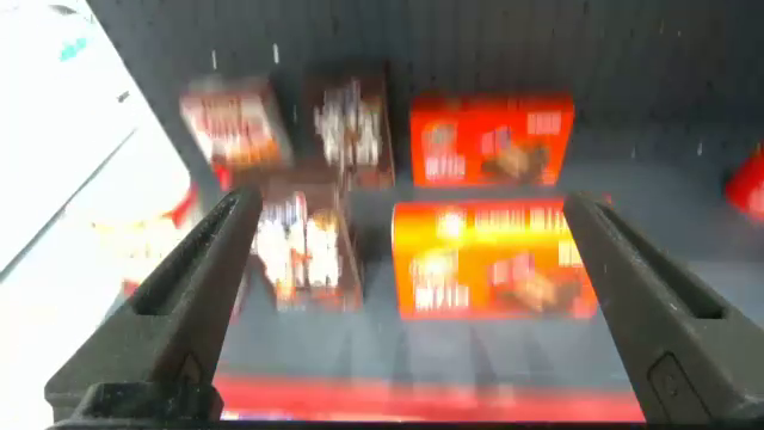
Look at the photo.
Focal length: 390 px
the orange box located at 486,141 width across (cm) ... 10
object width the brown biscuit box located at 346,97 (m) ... 0.09
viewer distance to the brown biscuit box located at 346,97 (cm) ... 43
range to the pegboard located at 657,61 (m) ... 0.41
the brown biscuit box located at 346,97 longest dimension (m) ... 0.13
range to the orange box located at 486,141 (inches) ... 17
